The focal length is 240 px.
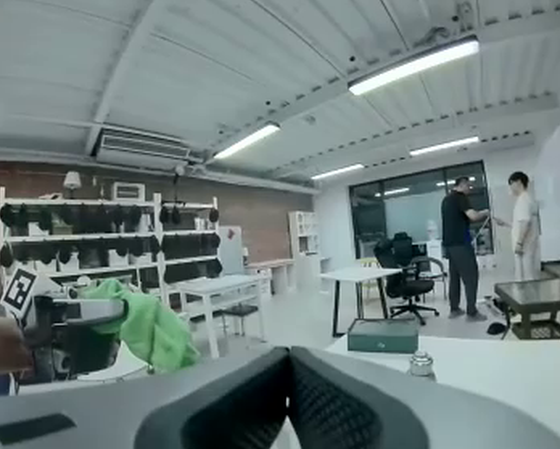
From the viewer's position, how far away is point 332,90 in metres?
2.506

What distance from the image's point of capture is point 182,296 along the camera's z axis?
99.90 inches

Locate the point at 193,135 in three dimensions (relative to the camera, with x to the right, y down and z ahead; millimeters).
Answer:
(-1352, -1389, 3598)

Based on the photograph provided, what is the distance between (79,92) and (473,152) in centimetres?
674.4

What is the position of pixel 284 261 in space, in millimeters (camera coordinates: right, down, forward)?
(89, 829, 5377)

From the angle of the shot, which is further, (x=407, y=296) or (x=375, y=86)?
(x=407, y=296)

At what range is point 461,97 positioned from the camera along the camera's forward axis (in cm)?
266.7

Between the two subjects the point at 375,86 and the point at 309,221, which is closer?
the point at 375,86

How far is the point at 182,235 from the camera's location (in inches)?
140.61

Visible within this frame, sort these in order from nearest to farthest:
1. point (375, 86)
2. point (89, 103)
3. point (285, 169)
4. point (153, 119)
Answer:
point (375, 86) → point (89, 103) → point (153, 119) → point (285, 169)

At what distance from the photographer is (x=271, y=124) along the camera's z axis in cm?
274.6

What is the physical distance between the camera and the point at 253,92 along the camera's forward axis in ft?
8.700

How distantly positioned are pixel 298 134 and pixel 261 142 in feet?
2.186

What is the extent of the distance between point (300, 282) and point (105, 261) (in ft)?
13.569

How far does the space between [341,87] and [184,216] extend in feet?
9.473

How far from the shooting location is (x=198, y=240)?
12.368 feet

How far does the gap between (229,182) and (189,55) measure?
3.067 m

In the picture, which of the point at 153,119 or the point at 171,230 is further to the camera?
the point at 171,230

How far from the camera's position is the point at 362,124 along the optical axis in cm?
365.9

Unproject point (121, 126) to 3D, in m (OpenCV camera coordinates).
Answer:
(-2.158, -1.339, 2.873)

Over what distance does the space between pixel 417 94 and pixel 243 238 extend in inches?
158.20

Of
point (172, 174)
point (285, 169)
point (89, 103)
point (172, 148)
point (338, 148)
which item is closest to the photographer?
point (89, 103)

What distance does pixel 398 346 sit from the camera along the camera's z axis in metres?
0.709
